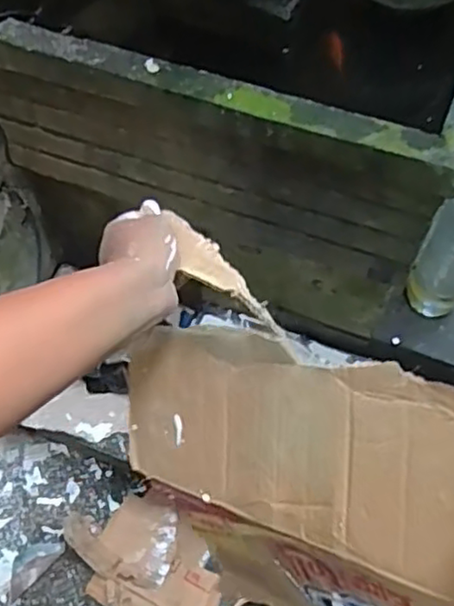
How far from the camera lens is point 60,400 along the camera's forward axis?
1.134 meters

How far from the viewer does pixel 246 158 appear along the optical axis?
768mm

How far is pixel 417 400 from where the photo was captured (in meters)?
0.399

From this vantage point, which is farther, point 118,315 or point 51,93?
point 51,93

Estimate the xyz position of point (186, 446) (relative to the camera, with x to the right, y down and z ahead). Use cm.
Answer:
(-3.6, 12.9, 59.1)

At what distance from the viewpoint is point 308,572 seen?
522mm

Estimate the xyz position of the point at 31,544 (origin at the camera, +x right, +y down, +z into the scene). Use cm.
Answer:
(-34.2, 42.3, 115.9)

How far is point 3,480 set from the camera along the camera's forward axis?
1214mm

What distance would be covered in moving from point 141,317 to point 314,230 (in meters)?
0.405

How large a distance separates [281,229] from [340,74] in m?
0.223

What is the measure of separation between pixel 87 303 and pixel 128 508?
811mm

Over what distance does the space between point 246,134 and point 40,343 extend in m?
0.389

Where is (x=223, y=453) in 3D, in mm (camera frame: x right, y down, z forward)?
(-3, 127, 555)

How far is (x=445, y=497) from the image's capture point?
38.0cm

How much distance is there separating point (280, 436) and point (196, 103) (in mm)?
389

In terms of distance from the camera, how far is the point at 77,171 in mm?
931

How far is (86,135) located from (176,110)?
175 mm

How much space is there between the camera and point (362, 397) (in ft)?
1.410

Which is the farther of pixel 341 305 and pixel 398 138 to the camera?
pixel 341 305

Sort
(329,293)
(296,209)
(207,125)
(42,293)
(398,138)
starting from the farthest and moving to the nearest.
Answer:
(329,293)
(296,209)
(207,125)
(398,138)
(42,293)

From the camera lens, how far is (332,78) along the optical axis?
0.884m

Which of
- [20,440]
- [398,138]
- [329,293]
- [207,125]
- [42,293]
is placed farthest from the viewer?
[20,440]

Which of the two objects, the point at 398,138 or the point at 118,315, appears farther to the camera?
the point at 398,138
